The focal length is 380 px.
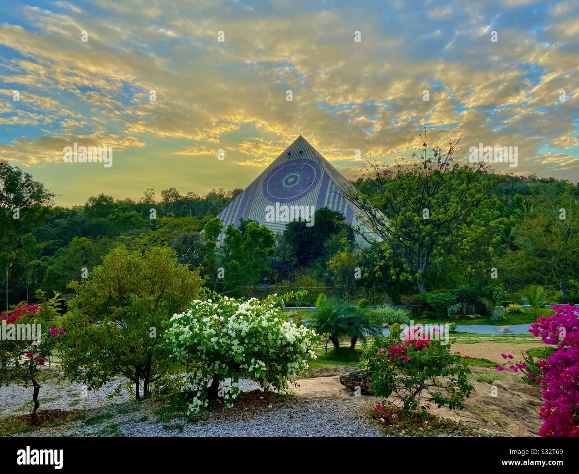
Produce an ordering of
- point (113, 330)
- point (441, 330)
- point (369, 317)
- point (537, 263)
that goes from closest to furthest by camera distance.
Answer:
1. point (113, 330)
2. point (369, 317)
3. point (441, 330)
4. point (537, 263)

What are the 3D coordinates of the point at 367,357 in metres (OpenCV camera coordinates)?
(0.90, 1.40, 4.38)

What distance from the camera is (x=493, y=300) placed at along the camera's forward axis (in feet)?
53.0

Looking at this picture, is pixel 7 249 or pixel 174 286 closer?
pixel 174 286

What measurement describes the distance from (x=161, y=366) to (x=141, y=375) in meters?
0.45

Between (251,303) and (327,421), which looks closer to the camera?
(327,421)

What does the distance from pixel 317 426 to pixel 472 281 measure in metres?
16.6

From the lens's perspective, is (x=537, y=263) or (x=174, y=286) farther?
(x=537, y=263)

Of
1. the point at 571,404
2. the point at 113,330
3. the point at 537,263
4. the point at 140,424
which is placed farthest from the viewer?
the point at 537,263

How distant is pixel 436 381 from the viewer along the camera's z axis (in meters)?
4.51

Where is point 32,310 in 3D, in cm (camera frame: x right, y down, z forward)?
(-394, 113, 576)

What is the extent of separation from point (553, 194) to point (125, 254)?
39951mm

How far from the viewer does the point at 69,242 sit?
35155 mm

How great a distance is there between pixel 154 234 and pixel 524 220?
80.8 feet

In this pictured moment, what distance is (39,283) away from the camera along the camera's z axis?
22.3 metres

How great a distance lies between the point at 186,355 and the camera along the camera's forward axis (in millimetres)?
4354

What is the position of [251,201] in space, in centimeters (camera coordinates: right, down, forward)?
(-413, -389, 4096)

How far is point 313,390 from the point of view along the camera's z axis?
17.8ft

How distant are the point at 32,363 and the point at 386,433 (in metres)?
4.86

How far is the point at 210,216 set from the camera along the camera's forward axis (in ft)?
138

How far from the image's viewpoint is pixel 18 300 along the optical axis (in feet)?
70.5

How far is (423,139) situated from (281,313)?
621 inches
